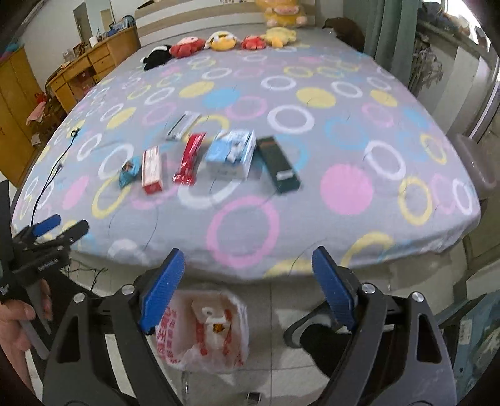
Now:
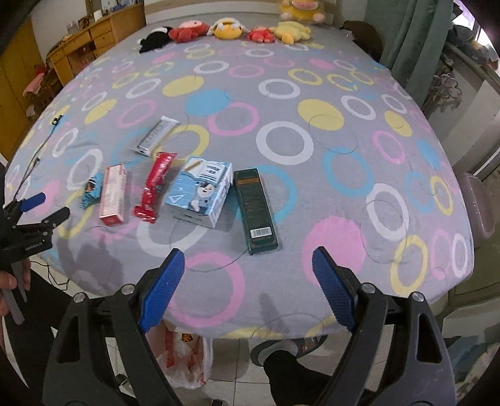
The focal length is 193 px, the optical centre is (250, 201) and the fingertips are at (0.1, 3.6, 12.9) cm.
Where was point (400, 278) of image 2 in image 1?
[408, 210]
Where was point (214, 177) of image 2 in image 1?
[242, 139]
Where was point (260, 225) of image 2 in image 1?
[283, 169]
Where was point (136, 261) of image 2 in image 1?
[179, 216]
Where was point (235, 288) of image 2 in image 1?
[271, 223]
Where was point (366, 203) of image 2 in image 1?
[365, 154]
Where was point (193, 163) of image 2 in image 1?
[223, 134]
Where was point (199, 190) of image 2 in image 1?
[232, 147]
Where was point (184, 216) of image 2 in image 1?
[220, 174]
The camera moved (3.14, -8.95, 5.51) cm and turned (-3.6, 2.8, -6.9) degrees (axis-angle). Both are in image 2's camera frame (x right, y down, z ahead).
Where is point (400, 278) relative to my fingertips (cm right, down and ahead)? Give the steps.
In image 1: (408, 210)
Lens distortion: too large to triangulate
Depth: about 21.8 cm
Right of the camera: about 23.8 cm
Down from the camera: about 12.3 cm
Offset = (right, down, depth) - fingertips = (23.8, 12.3, 21.8) - (0.1, 3.6, 12.9) = (23.7, 8.7, 8.9) cm
Would the fingertips close on that exact spot? no
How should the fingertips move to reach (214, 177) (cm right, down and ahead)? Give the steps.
In image 1: (242, 139)
Lens distortion: small
With the camera's turn undone = (242, 139) rotated by (3.6, -2.8, 6.9) degrees = (241, 124)
Shift in y = 124 - 177 = -53 px
Pixels from centre = 124 - 201 = -77 px
Depth = (focal length * move down - pixels from centre * move ahead) / shift = (193 * (-8.95) - (-77) * 5.51) / (-53) = (-1727.35 - (-424.27)) / (-53) = -1303.08 / (-53) = 24.6 cm
Right of the camera = (x - centre x) * depth / focal length = (214 - 250) * 24.6 / 193 = -4.6 cm
Down from the camera = (y - centre y) * depth / focal length = (177 - 201) * 24.6 / 193 = -3.1 cm
Offset = (right, down, depth) - fingertips = (-4.6, -3.1, 24.6) - (0.1, 3.6, 12.9) = (-4.7, -6.7, 11.7) cm
Would the fingertips close on that exact spot? no
